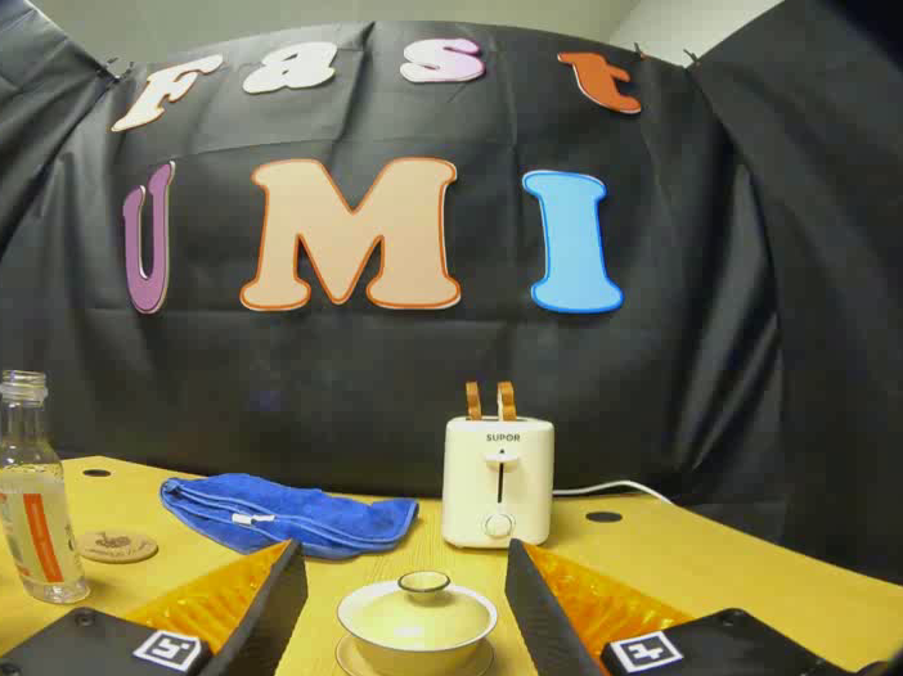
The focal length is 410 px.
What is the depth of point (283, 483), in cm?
70.3
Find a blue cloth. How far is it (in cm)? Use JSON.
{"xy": [286, 514], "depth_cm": 47.0}
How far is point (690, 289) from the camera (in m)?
0.652
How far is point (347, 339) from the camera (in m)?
0.688
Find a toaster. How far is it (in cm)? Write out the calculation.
Position in the image: (497, 482)
Edge pixels: (443, 465), (553, 468)
Span in the image = sqrt((553 - 443)^2 + (468 - 465)^2) = 110 px
Physical span ≈ 13.2 cm
Depth = focal length * physical span / span in the image = 410 * 13.2 / 110 = 49.2 cm
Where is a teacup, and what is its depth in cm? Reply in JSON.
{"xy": [417, 632], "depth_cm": 17.7}
